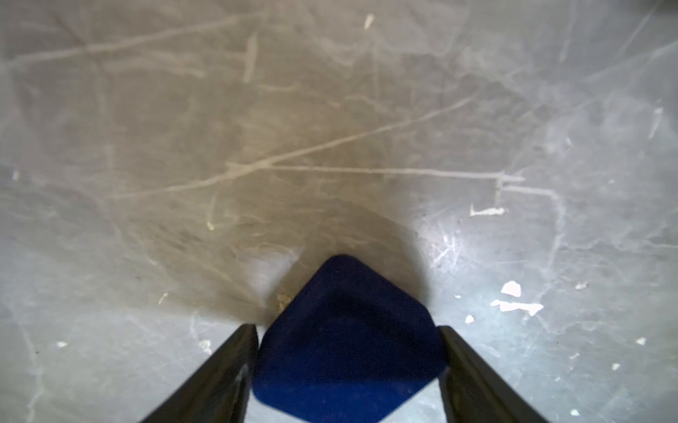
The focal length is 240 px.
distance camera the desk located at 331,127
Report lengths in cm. Approximately 7.5cm
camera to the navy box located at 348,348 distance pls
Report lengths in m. Approximately 0.080m
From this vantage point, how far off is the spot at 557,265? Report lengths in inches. Approximately 3.9in
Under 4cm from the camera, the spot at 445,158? No
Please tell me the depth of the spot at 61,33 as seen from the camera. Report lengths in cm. Approximately 6.4cm
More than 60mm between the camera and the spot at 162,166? Yes
